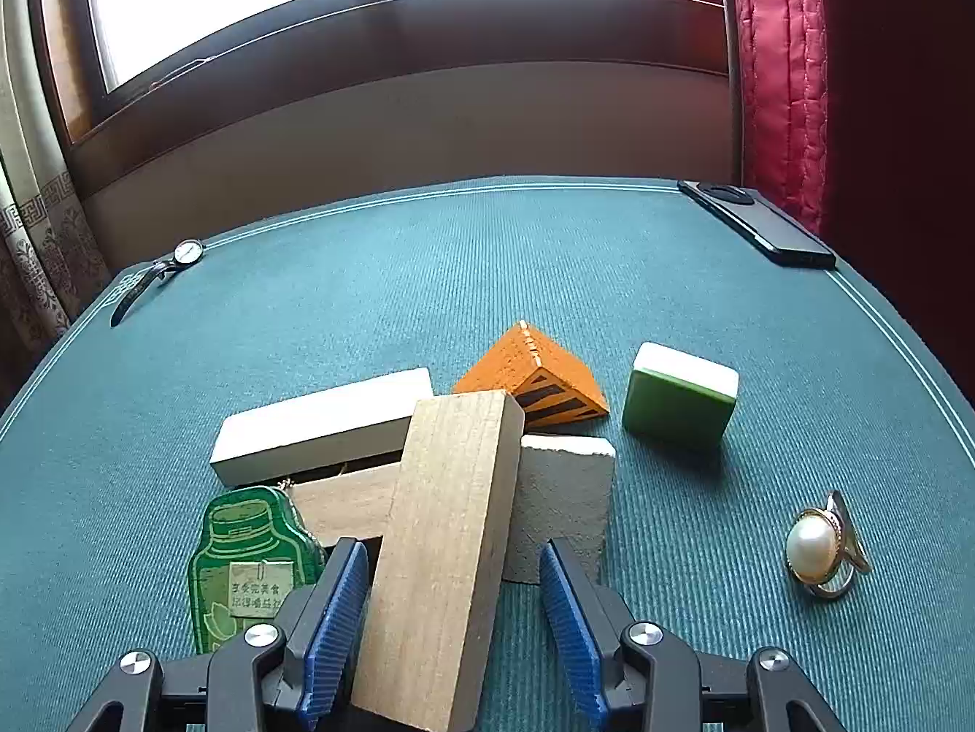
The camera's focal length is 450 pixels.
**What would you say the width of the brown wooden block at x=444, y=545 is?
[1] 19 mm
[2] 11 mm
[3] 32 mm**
3

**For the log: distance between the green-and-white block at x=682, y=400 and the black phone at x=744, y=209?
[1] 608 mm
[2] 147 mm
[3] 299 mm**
3

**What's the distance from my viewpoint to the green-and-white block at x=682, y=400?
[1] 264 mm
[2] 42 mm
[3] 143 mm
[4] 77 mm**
3

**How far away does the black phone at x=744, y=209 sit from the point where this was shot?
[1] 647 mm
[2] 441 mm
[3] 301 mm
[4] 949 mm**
3

